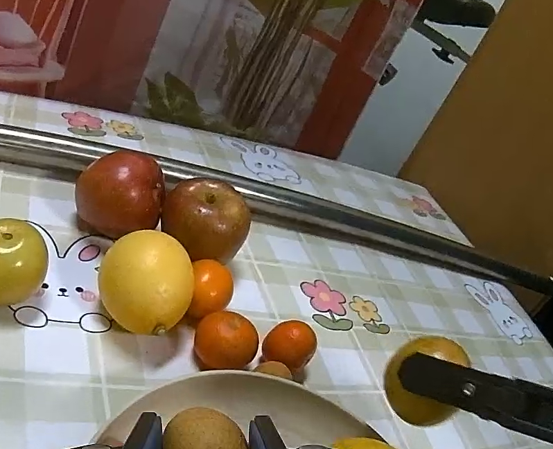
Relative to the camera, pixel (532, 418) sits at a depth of 6.4 in.
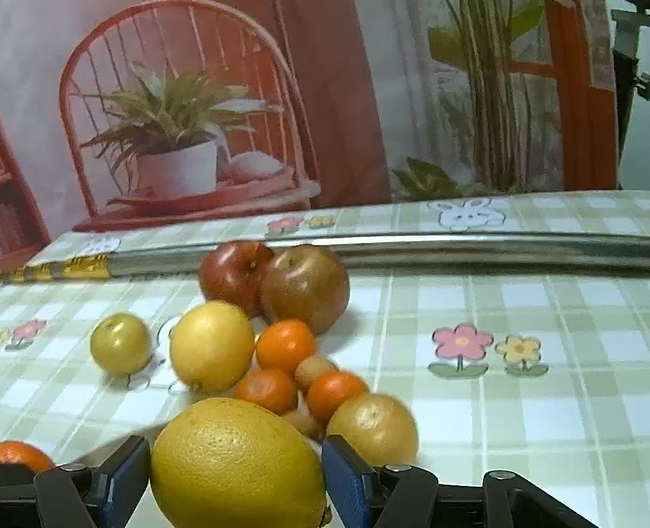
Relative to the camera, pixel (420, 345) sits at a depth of 12.3 in.
